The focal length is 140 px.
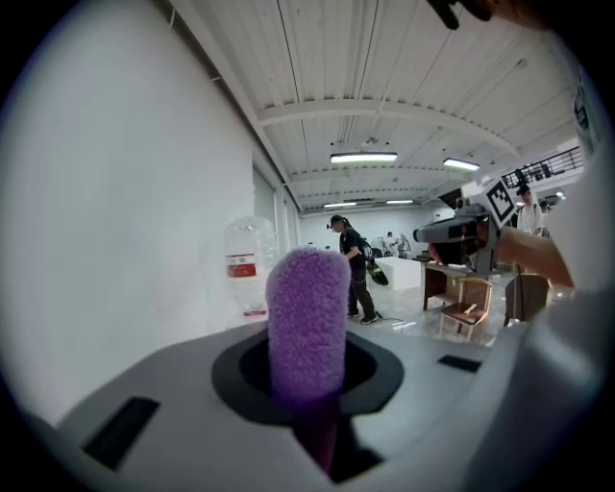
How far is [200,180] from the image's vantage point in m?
0.795

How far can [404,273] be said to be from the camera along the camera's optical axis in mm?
2813

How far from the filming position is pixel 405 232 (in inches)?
159.52

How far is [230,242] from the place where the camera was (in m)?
0.601

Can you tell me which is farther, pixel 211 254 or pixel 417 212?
pixel 417 212

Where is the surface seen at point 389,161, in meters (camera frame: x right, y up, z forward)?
(1.867, 1.884, 2.694)

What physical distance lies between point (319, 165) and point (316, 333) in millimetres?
3287

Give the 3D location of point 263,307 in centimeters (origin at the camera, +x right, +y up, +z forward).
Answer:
(-19.3, -28.0, 62.2)

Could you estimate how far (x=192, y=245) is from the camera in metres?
0.728

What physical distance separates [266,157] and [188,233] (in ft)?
6.682

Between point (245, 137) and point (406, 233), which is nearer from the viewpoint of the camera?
point (245, 137)

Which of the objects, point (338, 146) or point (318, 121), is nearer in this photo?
point (318, 121)

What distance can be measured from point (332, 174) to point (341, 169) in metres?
0.254

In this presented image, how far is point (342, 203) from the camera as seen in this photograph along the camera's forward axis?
12.944 feet

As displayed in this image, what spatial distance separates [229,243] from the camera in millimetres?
604

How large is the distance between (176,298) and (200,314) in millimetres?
198

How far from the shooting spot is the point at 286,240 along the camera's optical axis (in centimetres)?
318.8
